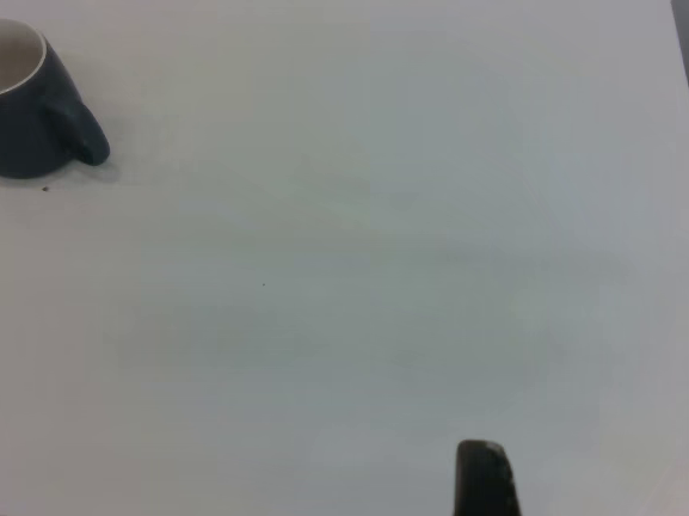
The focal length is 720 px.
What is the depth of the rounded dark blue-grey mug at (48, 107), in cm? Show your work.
Real size ≈ 9.4 cm
Opposite edges: (48, 43), (48, 172)
Size in the image = 172 - 43 = 129 px
Distance = focal length · real size / size in the image = 720 · 9.4 / 129 = 52.5 cm
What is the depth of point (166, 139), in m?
0.575
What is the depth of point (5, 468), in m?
0.452
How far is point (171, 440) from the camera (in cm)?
46.4
